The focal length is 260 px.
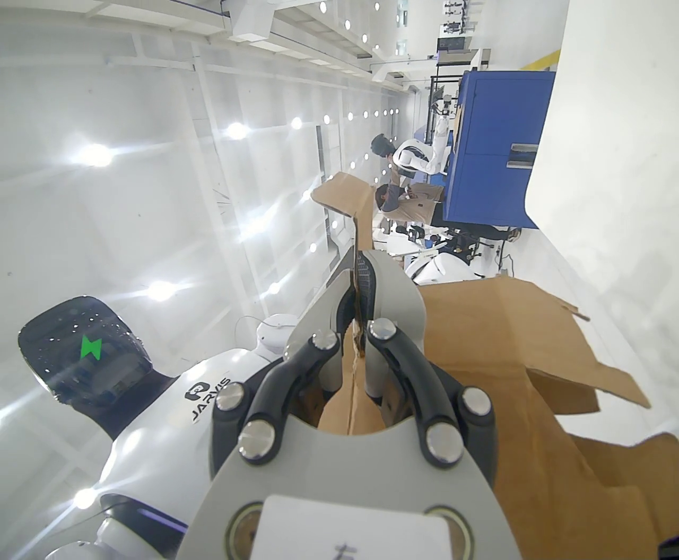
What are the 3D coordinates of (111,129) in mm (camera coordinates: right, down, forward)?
(-2975, -1664, 2803)

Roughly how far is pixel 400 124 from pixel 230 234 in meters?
6.215

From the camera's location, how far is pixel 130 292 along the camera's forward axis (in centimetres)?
310.1

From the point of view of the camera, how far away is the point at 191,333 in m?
3.794

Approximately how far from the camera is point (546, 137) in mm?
501

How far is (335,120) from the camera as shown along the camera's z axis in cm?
666.6

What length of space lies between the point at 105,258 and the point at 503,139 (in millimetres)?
4109

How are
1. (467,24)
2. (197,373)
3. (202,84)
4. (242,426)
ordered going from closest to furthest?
(242,426)
(197,373)
(202,84)
(467,24)

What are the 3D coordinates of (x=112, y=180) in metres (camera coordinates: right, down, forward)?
(-2.978, -1.051, 2.867)

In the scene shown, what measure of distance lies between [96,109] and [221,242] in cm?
226.2

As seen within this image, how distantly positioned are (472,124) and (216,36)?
489.5 cm

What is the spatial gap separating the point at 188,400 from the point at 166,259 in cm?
396.7

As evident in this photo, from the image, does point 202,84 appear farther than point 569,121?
Yes

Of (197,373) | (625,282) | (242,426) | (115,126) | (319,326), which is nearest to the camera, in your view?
(242,426)

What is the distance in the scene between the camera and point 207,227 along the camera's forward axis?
3.947 metres

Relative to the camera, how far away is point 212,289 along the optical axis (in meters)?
4.062

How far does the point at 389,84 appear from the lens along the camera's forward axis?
23.978 feet

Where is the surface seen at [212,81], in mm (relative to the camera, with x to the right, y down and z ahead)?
(-2247, -2927, 3820)

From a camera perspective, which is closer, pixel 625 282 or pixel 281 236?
pixel 625 282

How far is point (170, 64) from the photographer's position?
3.264 meters

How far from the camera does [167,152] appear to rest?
338.4cm

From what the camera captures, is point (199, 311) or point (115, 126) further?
point (199, 311)

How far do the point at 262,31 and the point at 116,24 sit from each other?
6.682 ft
